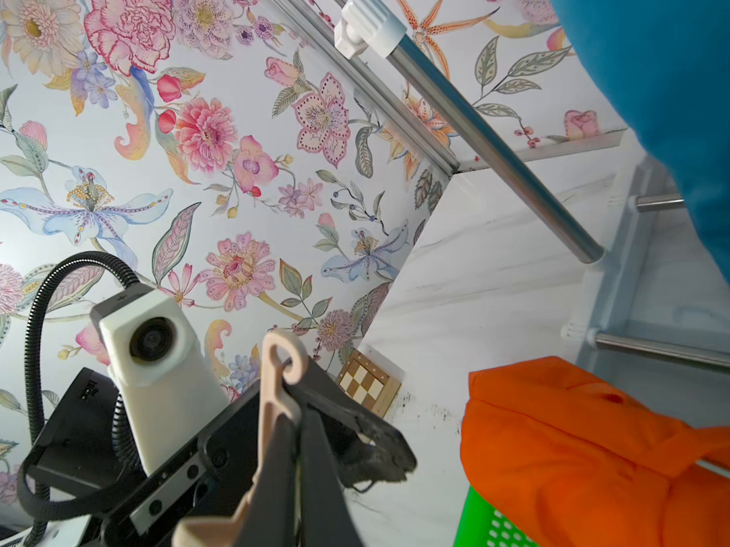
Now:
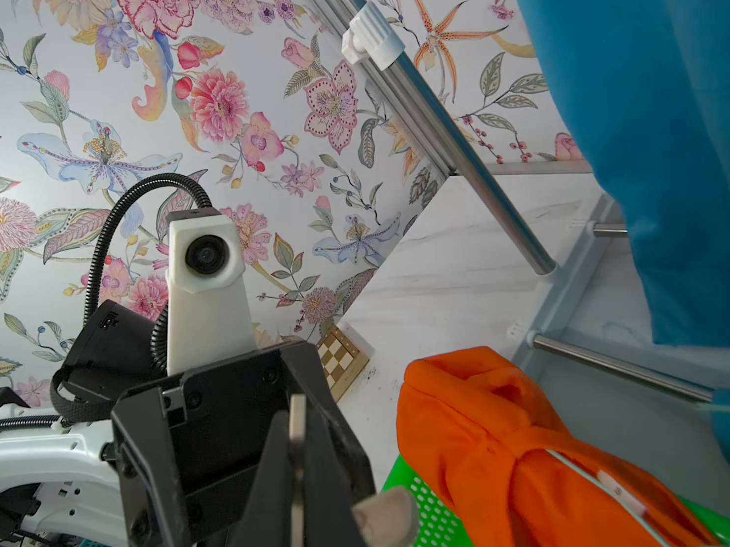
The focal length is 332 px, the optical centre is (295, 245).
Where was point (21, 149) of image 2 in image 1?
[0, 207]
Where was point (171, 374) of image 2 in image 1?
moved
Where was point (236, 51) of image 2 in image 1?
[217, 77]
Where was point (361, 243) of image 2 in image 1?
[371, 257]
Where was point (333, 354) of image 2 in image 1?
[359, 383]
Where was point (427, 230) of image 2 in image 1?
[441, 233]
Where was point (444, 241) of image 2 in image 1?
[461, 242]
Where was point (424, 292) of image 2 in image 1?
[448, 300]
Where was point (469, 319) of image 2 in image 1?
[508, 324]
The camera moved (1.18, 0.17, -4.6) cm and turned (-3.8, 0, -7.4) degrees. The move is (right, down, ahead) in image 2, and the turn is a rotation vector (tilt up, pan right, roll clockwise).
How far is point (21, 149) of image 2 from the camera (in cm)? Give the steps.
In image 1: (0, 207)
Lens distortion: small
Corrected for the turn = (0, 207) rotated by (3.8, 0, 7.4) degrees = (5, 146)
Disparity in x = 5 - 21 = -16 px
Pixels from centre = 5 - 295 = -290 px
Depth = (focal length * move right - pixels from centre * move ahead) / disparity = (332 * 1.18 - (-290) * (-4.6)) / (-16) = (391.76 - 1334) / (-16) = -942.24 / (-16) = 58.9 cm
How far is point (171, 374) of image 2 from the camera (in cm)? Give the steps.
In image 1: it moved, so can't triangulate
Depth by eye ~ 16.5 cm
